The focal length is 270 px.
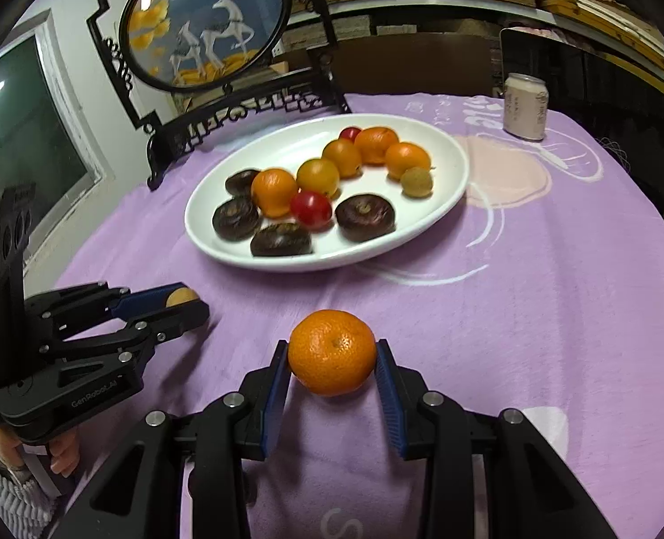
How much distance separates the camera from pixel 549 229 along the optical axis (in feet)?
0.525

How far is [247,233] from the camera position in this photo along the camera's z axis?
216 millimetres

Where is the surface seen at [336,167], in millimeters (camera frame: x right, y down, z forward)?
(4, -85, 217)

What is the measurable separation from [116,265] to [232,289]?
0.670 feet

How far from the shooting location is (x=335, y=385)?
4.01 inches

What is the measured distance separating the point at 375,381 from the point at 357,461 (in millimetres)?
41

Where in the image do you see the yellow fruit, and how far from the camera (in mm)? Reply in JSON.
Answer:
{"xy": [182, 296], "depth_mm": 157}

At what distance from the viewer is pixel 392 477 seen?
93mm

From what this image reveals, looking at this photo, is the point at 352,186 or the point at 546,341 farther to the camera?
the point at 352,186

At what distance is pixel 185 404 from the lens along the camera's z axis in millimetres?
136

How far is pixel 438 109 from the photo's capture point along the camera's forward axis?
1.227 ft

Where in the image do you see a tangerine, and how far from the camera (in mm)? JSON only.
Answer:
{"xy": [333, 351], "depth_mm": 104}

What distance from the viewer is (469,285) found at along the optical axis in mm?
152

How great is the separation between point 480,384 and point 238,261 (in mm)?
148

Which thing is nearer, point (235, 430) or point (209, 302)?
point (235, 430)

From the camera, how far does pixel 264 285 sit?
0.616 feet

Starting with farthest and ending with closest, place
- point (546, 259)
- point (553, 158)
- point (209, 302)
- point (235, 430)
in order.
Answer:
point (553, 158), point (209, 302), point (546, 259), point (235, 430)

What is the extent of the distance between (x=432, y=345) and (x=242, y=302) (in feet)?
0.414

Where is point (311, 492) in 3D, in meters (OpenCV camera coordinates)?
(-0.010, 0.102, 0.095)
